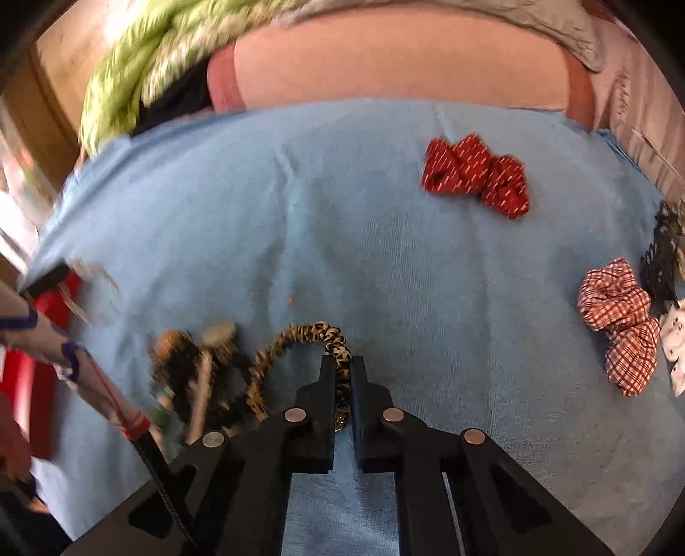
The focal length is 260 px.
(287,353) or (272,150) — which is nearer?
(287,353)

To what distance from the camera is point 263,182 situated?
0.750 ft

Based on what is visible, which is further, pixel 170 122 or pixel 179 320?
pixel 170 122

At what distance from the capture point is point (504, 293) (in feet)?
0.46

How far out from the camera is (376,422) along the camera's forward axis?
77 mm

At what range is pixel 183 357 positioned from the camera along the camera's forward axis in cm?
13.4

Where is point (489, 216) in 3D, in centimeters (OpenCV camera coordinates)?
(11.7, -6.1, 17.2)

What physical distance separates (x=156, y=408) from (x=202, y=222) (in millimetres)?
165

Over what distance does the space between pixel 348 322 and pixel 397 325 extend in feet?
0.09

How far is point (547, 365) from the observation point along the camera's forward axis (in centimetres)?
11.3

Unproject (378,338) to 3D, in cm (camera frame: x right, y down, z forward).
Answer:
(2.2, 2.3, 14.0)

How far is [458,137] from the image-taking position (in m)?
0.23

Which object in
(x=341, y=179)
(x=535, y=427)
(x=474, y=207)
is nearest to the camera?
(x=535, y=427)

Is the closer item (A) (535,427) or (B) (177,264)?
(A) (535,427)

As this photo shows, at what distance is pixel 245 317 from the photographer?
15.8cm

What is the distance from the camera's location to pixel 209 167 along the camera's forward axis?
0.892ft

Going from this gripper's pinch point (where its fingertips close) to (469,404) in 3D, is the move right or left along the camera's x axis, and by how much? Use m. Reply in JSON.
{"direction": "right", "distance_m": 0.066}

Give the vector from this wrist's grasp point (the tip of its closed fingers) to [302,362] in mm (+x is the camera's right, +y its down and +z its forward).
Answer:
(-20, 0, 9)

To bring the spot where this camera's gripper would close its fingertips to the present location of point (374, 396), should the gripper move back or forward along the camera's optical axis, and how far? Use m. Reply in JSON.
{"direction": "back", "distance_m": 0.039}

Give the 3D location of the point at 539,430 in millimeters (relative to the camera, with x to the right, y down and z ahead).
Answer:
(109, 73, 96)

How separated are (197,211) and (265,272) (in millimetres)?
123

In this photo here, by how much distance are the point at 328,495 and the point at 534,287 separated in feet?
0.57

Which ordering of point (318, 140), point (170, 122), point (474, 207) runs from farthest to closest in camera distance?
1. point (170, 122)
2. point (318, 140)
3. point (474, 207)

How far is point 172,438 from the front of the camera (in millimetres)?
120

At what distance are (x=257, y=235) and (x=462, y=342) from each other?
160mm

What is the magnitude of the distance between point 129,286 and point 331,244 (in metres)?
0.19

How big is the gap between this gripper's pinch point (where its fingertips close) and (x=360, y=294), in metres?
0.05
